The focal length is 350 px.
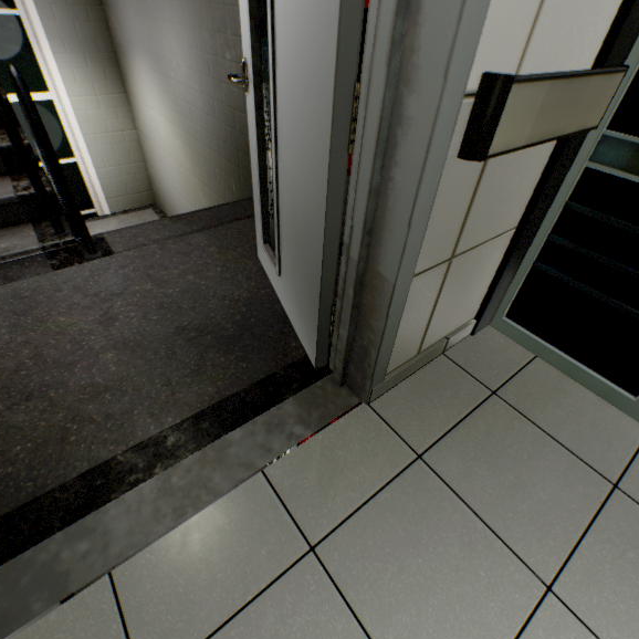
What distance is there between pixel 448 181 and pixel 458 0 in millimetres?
389

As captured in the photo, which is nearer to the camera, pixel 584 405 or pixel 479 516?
pixel 479 516

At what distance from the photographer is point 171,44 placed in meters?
3.50

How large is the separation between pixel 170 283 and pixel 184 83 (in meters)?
2.78

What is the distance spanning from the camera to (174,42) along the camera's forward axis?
3440 millimetres

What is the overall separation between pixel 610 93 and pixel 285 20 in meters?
1.07

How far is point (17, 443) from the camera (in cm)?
129

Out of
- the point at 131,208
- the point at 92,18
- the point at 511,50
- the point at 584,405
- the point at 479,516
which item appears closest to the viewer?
the point at 511,50

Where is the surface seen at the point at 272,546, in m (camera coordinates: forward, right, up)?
(1.09, -0.14, -0.70)

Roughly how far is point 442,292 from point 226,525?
110 cm

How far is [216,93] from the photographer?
3.16 m

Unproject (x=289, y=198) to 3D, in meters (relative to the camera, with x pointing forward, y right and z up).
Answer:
(1.40, -0.12, 0.48)

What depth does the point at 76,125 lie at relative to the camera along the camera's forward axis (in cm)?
522

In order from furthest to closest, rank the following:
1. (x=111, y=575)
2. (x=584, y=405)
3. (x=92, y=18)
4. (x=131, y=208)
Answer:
(x=131, y=208) > (x=92, y=18) > (x=584, y=405) > (x=111, y=575)

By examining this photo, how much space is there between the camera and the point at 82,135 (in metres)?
5.33

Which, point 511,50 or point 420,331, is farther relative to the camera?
point 420,331

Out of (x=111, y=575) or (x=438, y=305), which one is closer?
(x=111, y=575)

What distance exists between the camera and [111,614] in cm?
96

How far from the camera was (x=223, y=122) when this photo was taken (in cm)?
325

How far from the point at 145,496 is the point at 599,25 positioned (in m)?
1.96

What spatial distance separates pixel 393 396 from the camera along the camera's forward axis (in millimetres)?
1525

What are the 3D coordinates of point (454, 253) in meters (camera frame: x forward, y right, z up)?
(1.23, 0.47, 0.23)

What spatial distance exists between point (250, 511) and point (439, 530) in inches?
24.3
